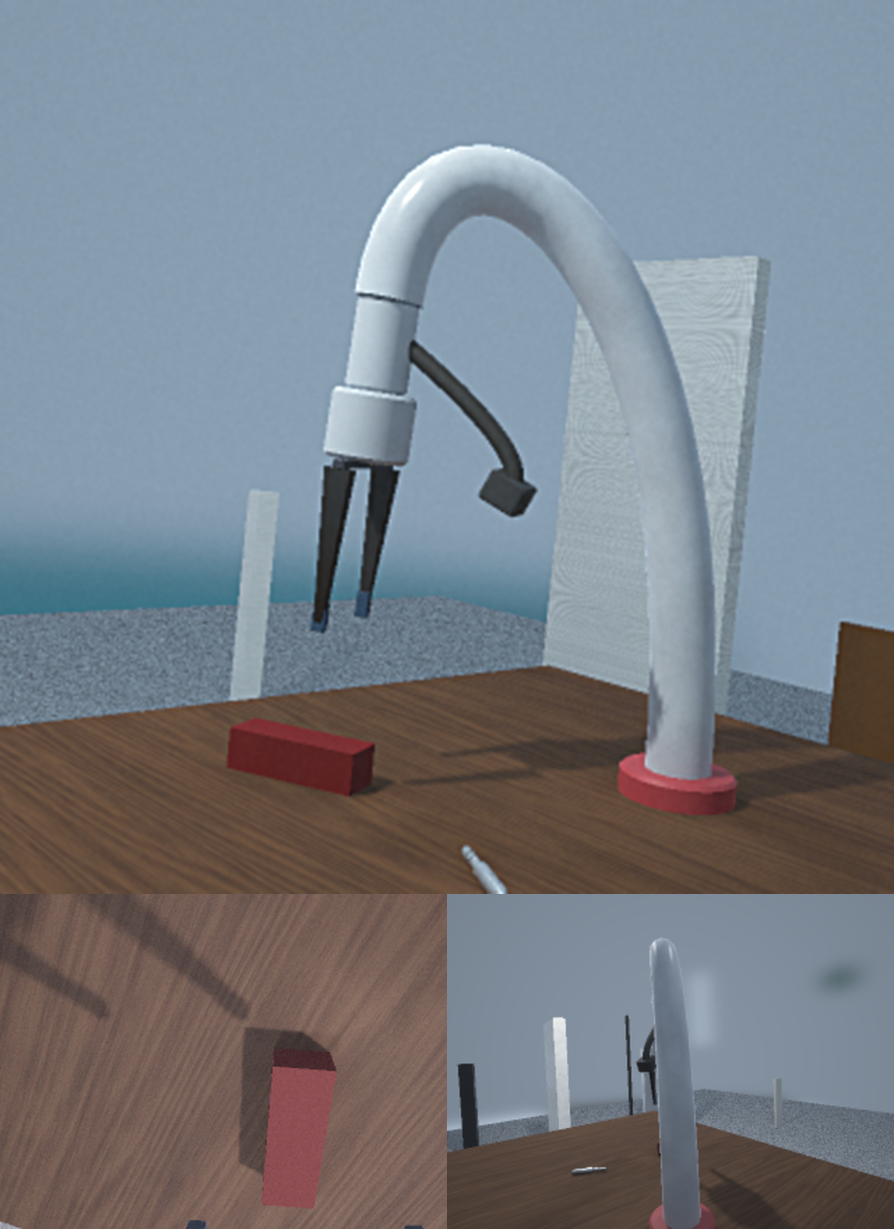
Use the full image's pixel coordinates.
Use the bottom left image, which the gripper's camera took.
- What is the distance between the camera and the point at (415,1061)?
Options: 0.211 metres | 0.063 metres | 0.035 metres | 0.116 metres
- 0.211 metres
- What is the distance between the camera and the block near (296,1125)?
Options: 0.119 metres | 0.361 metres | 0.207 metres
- 0.207 metres
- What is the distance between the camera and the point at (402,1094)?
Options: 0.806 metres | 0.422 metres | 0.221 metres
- 0.221 metres
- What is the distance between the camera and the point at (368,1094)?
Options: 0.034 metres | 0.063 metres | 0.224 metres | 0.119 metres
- 0.224 metres
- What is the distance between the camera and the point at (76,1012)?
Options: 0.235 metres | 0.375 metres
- 0.235 metres
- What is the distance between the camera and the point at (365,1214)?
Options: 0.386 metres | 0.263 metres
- 0.263 metres
